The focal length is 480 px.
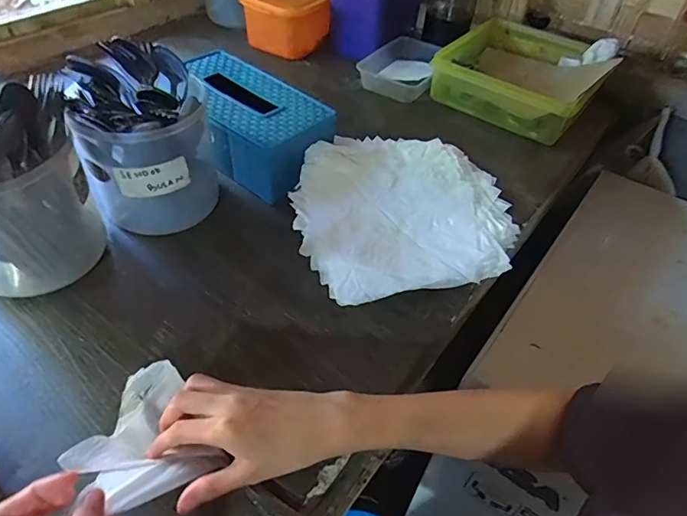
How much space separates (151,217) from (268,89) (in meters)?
0.23

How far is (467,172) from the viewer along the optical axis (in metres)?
0.60

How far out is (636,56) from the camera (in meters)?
0.84

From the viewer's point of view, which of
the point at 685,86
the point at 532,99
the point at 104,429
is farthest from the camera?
the point at 685,86

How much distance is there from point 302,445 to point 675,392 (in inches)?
19.05

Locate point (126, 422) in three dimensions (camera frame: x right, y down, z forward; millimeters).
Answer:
(-177, 134, 390)

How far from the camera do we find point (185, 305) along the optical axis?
19.39 inches

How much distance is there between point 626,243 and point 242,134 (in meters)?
0.63

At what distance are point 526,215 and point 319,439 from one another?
41.6 cm

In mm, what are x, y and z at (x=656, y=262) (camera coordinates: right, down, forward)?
(485, 8, 736)

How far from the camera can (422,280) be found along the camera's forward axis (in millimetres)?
465

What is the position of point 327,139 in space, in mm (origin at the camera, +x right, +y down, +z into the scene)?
(-20, -151, 609)

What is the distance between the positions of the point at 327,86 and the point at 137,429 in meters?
0.63

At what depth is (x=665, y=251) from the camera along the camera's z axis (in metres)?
0.76

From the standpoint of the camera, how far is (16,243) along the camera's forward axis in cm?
44.4

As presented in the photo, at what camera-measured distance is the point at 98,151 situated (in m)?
0.48

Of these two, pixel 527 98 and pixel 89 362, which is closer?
pixel 89 362

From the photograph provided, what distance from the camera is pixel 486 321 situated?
34.29 inches

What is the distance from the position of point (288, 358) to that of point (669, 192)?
74.7 centimetres

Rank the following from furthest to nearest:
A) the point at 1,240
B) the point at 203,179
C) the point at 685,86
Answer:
the point at 685,86, the point at 203,179, the point at 1,240

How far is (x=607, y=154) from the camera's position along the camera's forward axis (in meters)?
0.84

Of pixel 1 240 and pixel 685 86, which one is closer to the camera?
pixel 1 240

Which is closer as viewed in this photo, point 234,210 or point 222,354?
point 222,354
